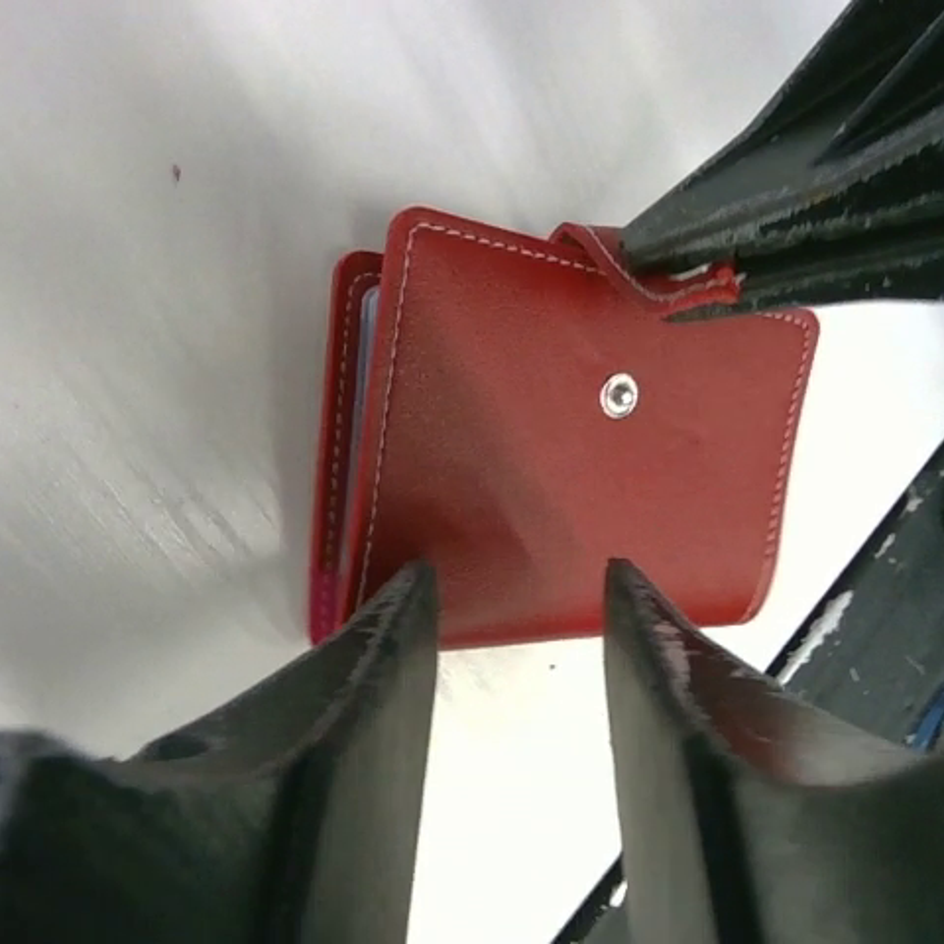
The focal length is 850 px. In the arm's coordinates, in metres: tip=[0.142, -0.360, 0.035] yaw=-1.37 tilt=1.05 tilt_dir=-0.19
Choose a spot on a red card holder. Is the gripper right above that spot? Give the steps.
Red card holder: at (565, 437)
Where the gripper would land: (489, 577)
Gap right in the picture ≈ 0.014 m
Gap up in the picture ≈ 0.026 m
Picture right, in the arm's axes = (cos(yaw), sin(yaw)) = (cos(-1.37), sin(-1.37)) = (0.199, -0.980)
Picture up, in the arm's axes = (-sin(yaw), cos(yaw)) = (0.980, 0.199)
Move = gap right × picture right + gap up × picture up = 0.014 × (0.199, -0.980) + 0.026 × (0.980, 0.199) = (0.028, -0.009) m
Goal = tip + move = (0.142, -0.360) + (0.028, -0.009) = (0.170, -0.369) m
Length of the move = √(0.028² + (-0.009)²) = 0.029 m
Lined up (within 0.02 m)? 0.029 ≥ 0.02, so no
